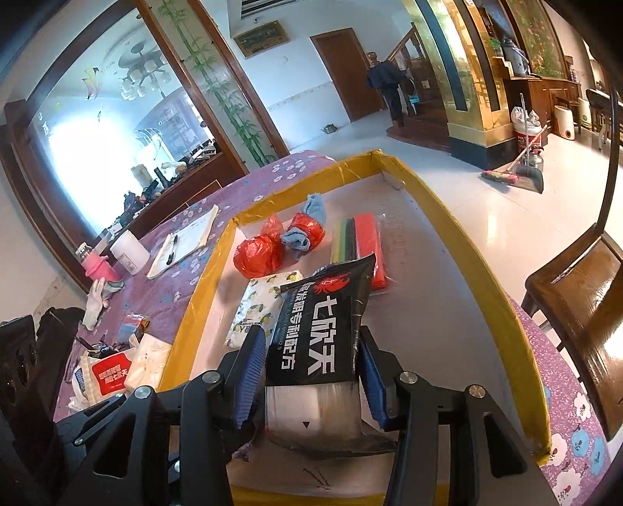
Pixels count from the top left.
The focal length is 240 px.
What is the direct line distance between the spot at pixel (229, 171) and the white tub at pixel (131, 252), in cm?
76.8 cm.
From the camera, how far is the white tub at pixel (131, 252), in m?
0.521 m.
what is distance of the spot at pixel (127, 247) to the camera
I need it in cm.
51.2 cm.
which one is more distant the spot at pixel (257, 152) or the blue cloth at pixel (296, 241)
The spot at pixel (257, 152).
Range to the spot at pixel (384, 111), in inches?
152.8 in.
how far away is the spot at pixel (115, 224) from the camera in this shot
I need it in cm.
108.1 cm.
